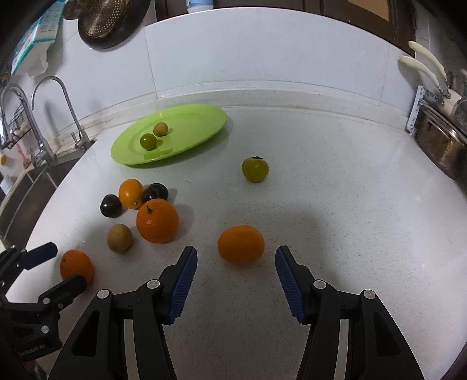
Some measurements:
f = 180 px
In camera-relative terms, what left/right, up/down and forward/back movement carries the green plate near <192, 128> to the position of the green persimmon near <254, 169>? Give it in cm. 9.7 centimeters right, then 9.5 centimeters down, then 10.8 centimeters back
Which way does the green persimmon have to go in the picture to reach the smaller orange near <241, 244>? Up or down? down
Can you confirm whether the green persimmon is narrower than 5.9 centimeters? Write 1 for yes and 0 for no. 1
